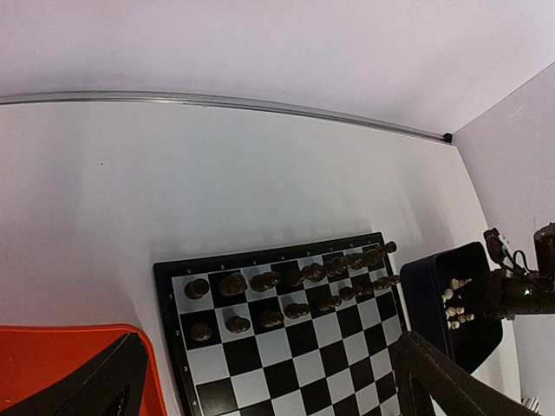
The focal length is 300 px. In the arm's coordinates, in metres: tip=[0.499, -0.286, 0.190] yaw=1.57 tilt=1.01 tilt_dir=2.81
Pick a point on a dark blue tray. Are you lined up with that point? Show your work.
Dark blue tray: pixel (427, 276)
Spot straight below the gripper: (181, 346)
Gap right in the picture ≈ 0.288 m
Gap up in the picture ≈ 0.076 m
Picture right, in the arm's axes = (cos(yaw), sin(yaw)) = (cos(1.57), sin(1.57)) = (0.001, 1.000)
Picture up, in the arm's axes = (-sin(yaw), cos(yaw)) = (-1.000, 0.001)
Move = gap right · picture right + gap up · picture up = 0.288 · (0.001, 1.000) + 0.076 · (-1.000, 0.001) = (-0.076, 0.288) m
New position = tip + move = (0.499, -0.286) + (-0.076, 0.288) = (0.423, 0.002) m
Length of the move = √((-0.076)² + 0.288²) = 0.298 m
Lined up (within 0.02 m)? 0.298 ≥ 0.02, so no
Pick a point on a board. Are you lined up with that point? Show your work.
Board: pixel (323, 363)
Spot straight below the gripper: (181, 346)
Gap right in the picture ≈ 0.141 m
Gap up in the picture ≈ -0.016 m
Picture right, in the arm's axes = (cos(yaw), sin(yaw)) = (cos(1.57), sin(1.57)) = (0.001, 1.000)
Picture up, in the arm's axes = (-sin(yaw), cos(yaw)) = (-1.000, 0.001)
Move = gap right · picture right + gap up · picture up = 0.141 · (0.001, 1.000) + (-0.016) · (-1.000, 0.001) = (0.016, 0.141) m
New position = tip + move = (0.499, -0.286) + (0.016, 0.141) = (0.515, -0.145) m
Length of the move = √(0.016² + 0.141²) = 0.142 m
Lined up (within 0.02 m)? 0.142 ≥ 0.02, so no
